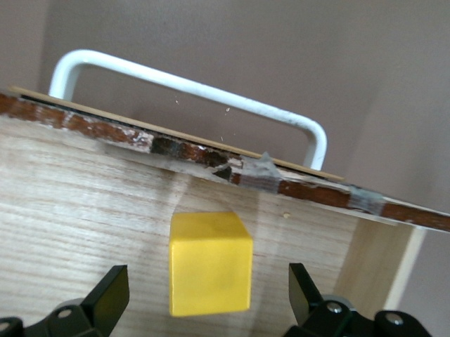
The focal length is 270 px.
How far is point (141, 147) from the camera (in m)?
0.121
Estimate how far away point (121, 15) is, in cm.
26.0
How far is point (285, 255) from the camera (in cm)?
21.7
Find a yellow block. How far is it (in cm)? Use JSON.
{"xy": [209, 262], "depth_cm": 14.8}
